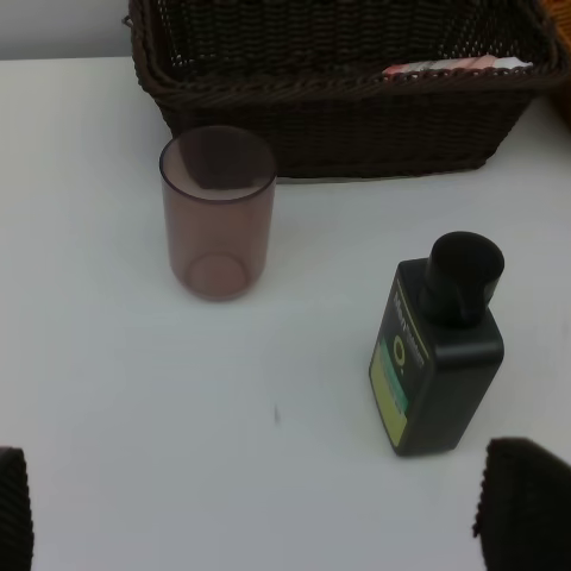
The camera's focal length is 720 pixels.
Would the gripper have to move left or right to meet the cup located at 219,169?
Left.
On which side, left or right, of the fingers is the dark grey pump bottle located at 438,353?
Right.
